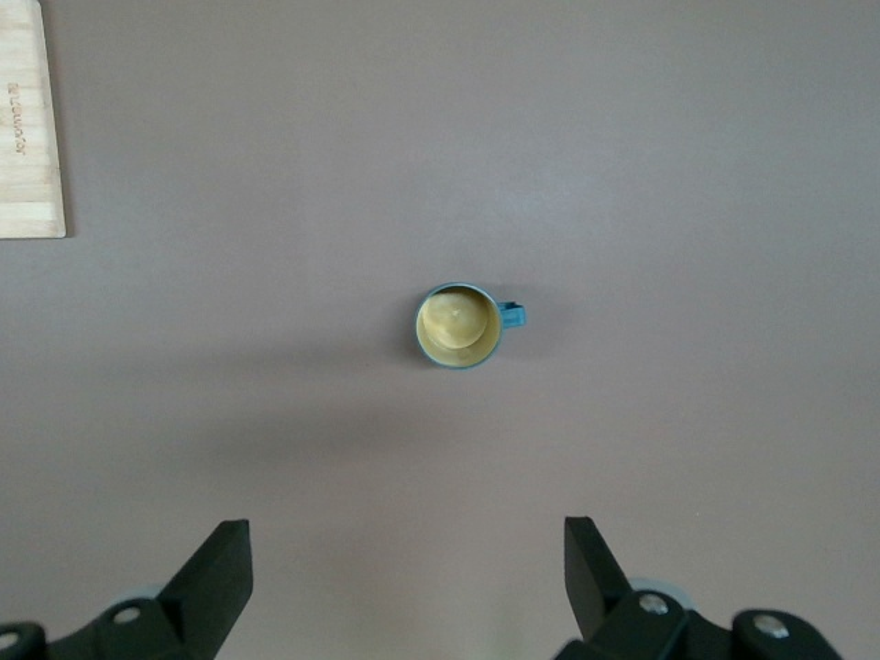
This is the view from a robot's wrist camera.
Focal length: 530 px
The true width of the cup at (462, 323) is 10 cm.
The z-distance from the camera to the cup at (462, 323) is 59 cm.
